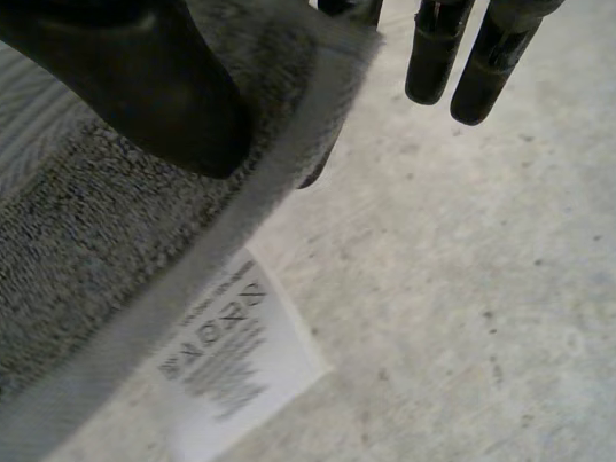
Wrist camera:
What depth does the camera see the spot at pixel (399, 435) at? 58.1 centimetres
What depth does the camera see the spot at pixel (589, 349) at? 68.3 centimetres
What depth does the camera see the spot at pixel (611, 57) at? 84.4 centimetres
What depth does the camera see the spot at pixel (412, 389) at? 60.1 centimetres
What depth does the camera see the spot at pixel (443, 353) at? 62.5 centimetres
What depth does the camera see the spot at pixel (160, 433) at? 50.5 centimetres
